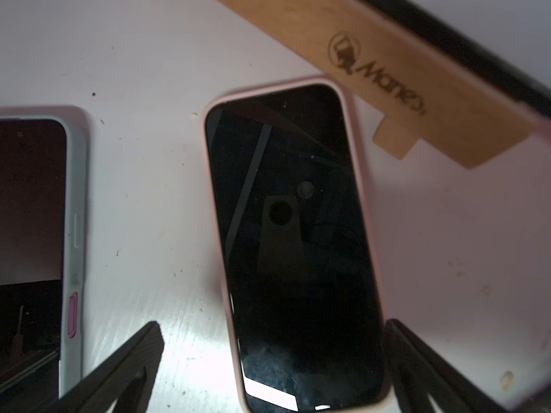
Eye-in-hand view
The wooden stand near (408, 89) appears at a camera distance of 71 mm.
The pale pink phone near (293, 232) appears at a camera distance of 118 mm.
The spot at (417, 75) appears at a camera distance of 68 mm.
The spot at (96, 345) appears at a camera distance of 124 mm.
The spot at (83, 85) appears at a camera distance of 127 mm.
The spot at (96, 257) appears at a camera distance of 125 mm.
